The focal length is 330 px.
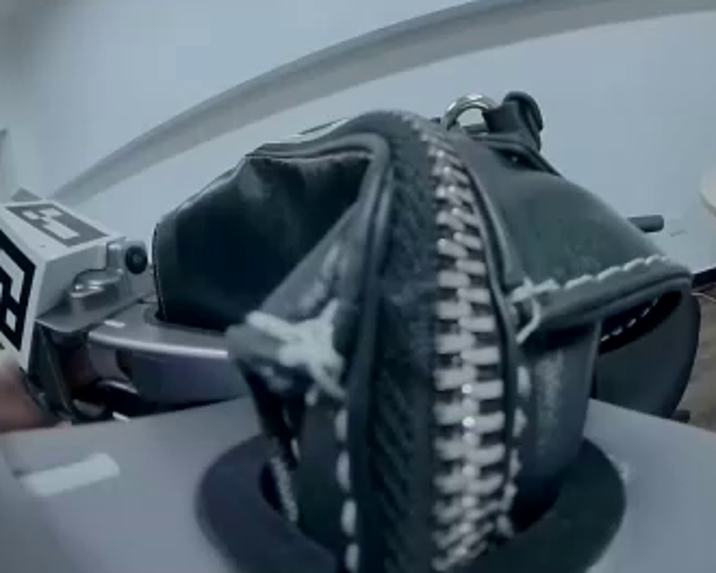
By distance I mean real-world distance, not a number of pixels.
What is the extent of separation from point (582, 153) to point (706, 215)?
27.20 inches

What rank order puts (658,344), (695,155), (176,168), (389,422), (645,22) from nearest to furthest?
(389,422) → (658,344) → (645,22) → (695,155) → (176,168)

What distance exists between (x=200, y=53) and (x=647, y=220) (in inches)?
70.88

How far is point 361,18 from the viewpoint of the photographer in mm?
931

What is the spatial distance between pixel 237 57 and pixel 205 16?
0.288 metres

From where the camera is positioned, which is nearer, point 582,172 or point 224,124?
point 582,172

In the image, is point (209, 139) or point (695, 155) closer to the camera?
point (695, 155)

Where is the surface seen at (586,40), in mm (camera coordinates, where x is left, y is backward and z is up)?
(-830, -796, 892)

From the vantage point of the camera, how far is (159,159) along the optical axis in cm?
171.6

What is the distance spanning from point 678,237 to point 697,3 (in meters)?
1.024

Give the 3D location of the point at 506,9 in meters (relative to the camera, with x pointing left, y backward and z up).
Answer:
(-0.520, -0.848, 1.012)

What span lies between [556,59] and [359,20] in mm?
766

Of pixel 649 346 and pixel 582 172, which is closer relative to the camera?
pixel 649 346

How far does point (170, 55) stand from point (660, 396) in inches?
83.51

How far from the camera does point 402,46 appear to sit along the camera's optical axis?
104.6 centimetres

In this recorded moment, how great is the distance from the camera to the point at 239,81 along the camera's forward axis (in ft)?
3.932

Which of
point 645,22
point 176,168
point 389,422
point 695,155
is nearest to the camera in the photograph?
point 389,422

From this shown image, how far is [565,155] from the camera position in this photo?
3.407ft

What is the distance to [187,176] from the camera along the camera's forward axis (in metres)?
1.694

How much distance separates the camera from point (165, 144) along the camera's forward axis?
1.652m

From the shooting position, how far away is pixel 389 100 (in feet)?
3.836

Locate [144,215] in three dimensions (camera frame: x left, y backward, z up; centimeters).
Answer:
(138.7, -195.9, 39.3)

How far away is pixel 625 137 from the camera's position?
916 millimetres
